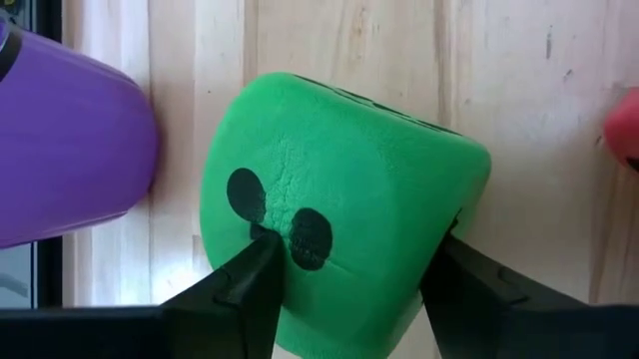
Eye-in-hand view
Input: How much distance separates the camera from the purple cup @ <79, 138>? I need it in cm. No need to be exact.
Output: 18 cm
